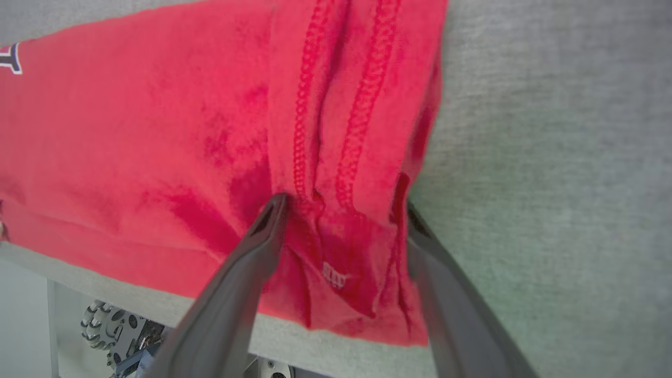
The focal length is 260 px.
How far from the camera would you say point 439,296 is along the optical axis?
6.8 cm

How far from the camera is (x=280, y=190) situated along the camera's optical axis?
0.103m

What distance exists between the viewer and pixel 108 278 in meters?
0.190

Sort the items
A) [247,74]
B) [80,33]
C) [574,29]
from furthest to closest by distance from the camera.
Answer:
[80,33], [247,74], [574,29]

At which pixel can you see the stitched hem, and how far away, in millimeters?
[336,132], 89 millimeters

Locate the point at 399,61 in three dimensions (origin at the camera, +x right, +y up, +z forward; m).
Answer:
(0.020, 0.038, 0.078)

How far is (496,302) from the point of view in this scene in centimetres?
8.9

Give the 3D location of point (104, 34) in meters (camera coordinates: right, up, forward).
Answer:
(-0.115, 0.076, 0.124)

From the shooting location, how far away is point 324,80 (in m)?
0.087

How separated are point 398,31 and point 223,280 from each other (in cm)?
8.7

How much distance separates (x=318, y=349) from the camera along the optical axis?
0.125 m

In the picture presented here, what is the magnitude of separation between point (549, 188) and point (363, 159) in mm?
58

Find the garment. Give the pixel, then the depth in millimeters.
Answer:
(130, 132), 123 millimeters

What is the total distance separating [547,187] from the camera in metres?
0.078

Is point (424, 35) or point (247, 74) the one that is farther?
point (247, 74)

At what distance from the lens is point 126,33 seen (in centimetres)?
11.8

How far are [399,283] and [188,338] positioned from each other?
71 mm

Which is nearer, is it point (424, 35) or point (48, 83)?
point (424, 35)

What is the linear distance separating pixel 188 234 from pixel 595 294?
0.161 meters
